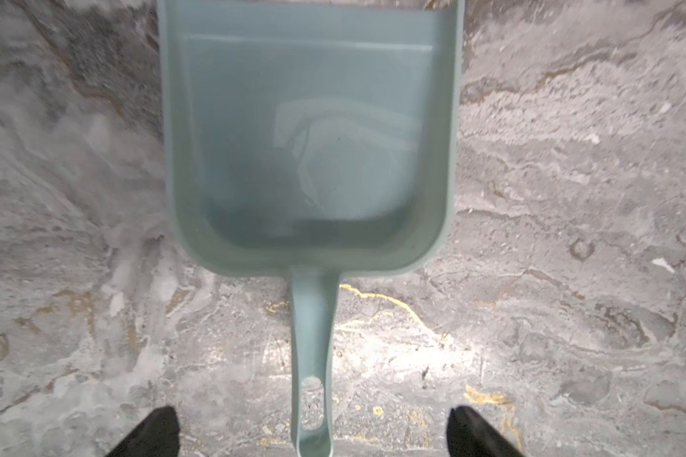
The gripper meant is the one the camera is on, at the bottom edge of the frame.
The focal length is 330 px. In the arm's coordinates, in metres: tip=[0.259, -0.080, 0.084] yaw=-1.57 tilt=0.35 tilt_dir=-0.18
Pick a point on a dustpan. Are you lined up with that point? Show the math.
Dustpan: at (309, 97)
Spot straight below the gripper: (303, 334)
Offset right in the image ≈ 0.003 m
Offset up in the image ≈ 0.106 m
Image right, in the arm's axes = (cos(yaw), sin(yaw)) = (cos(-1.57), sin(-1.57)) = (0.001, -1.000)
Image up, in the arm's axes = (-sin(yaw), cos(yaw)) = (1.000, 0.001)
Move = offset right × image right + offset up × image up = 0.003 × (0.001, -1.000) + 0.106 × (1.000, 0.001) = (0.106, -0.003) m
Target = tip + move = (0.259, -0.080) + (0.106, -0.003) = (0.365, -0.083) m
Length of the move = √(0.106² + (-0.003)²) = 0.106 m
Lined up (within 0.02 m)? 0.106 ≥ 0.02, so no
